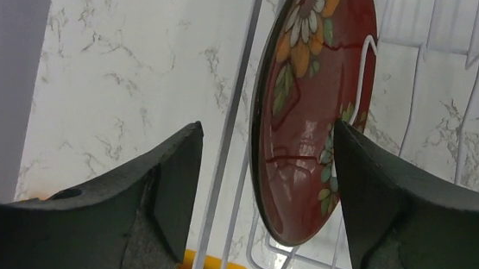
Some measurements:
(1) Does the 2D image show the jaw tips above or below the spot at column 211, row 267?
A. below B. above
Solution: B
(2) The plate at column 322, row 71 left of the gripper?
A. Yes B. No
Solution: B
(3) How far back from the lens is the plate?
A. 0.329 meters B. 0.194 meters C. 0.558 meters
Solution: B
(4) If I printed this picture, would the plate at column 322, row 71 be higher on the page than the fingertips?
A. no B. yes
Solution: B
